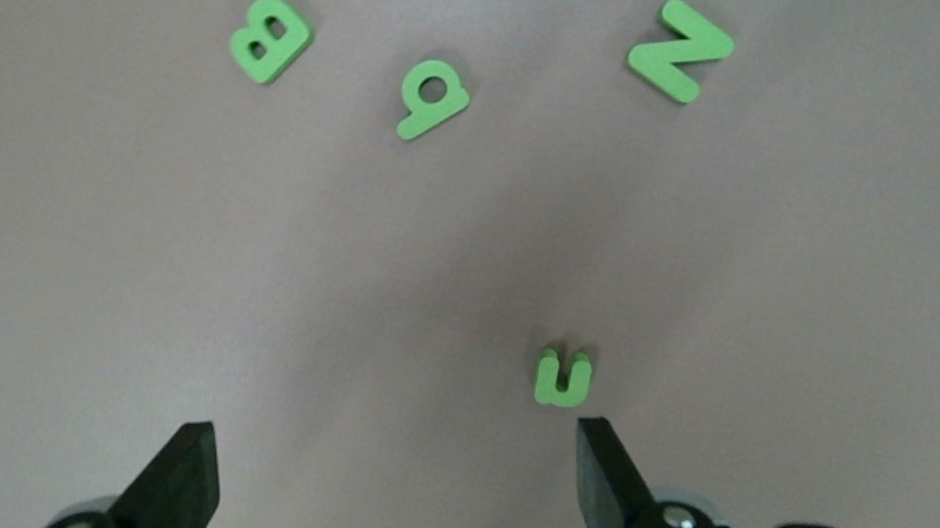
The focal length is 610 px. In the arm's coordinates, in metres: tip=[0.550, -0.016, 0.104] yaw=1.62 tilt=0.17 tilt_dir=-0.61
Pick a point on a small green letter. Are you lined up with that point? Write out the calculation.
Small green letter: pixel (425, 113)
Going straight down, the gripper lands at: (436, 280)
Gap right in the image ~ -0.002 m
Gap up in the image ~ 0.074 m
Image right, in the arm's axes = (cos(yaw), sin(yaw)) = (cos(1.62), sin(1.62)) = (-0.049, 0.999)
Image up, in the arm's axes = (-sin(yaw), cos(yaw)) = (-0.999, -0.049)
Move = gap right * image right + gap up * image up = -0.002 * (-0.049, 0.999) + 0.074 * (-0.999, -0.049) = (-0.074, -0.006) m
Goal = tip + move = (0.550, -0.016) + (-0.074, -0.006) = (0.476, -0.022) m
Distance to move = sqrt((-0.074)**2 + (-0.006)**2) = 0.074 m
Lined up (within 0.02 m)? 0.074 >= 0.02, so no
